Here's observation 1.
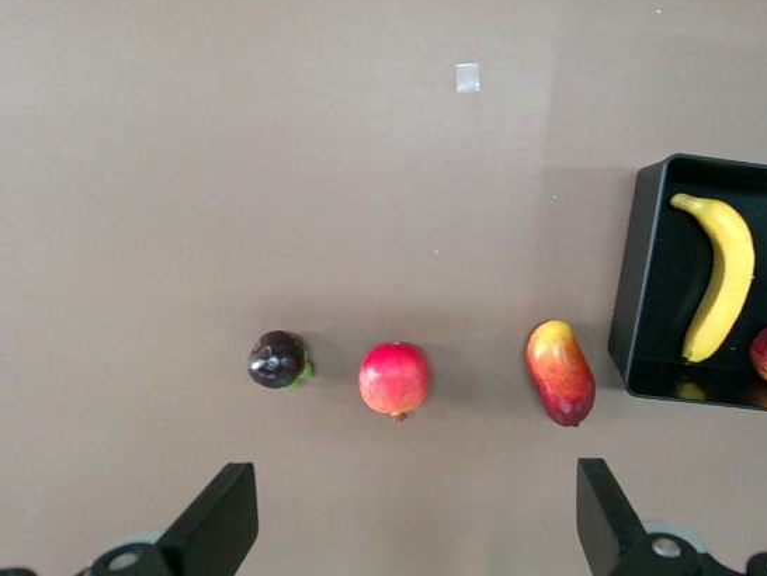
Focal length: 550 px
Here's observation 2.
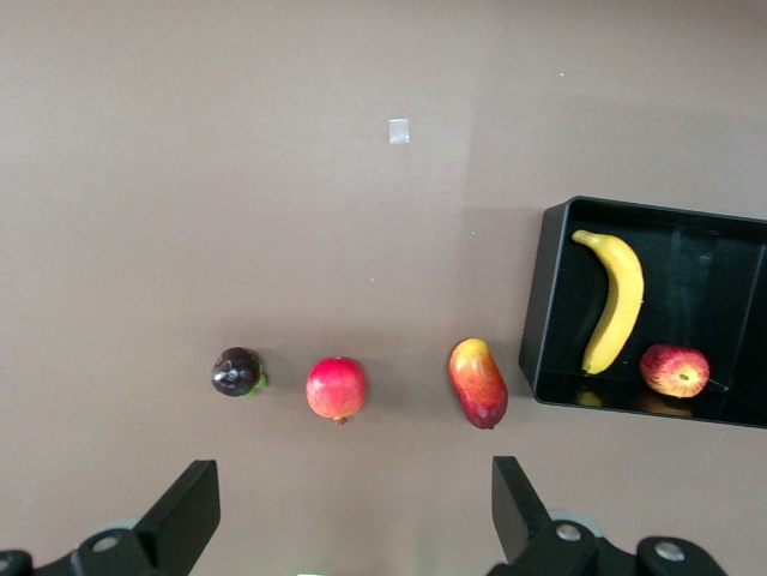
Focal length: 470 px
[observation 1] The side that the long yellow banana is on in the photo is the right.
